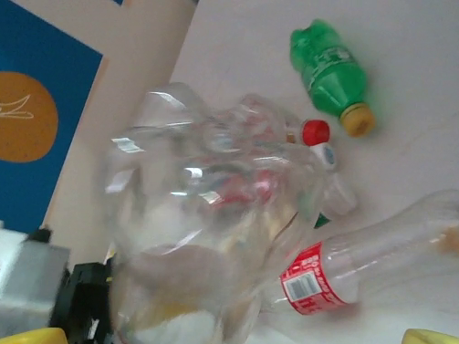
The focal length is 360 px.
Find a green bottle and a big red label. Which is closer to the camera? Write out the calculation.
Green bottle: pixel (330, 75), depth ≈ 36.4 cm
Big red label: pixel (311, 281), depth ≈ 31.4 cm
Depths: 31.4 < 36.4
Answer: big red label
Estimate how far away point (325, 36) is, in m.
0.393
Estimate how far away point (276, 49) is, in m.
0.530
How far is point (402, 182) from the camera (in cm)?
33.9
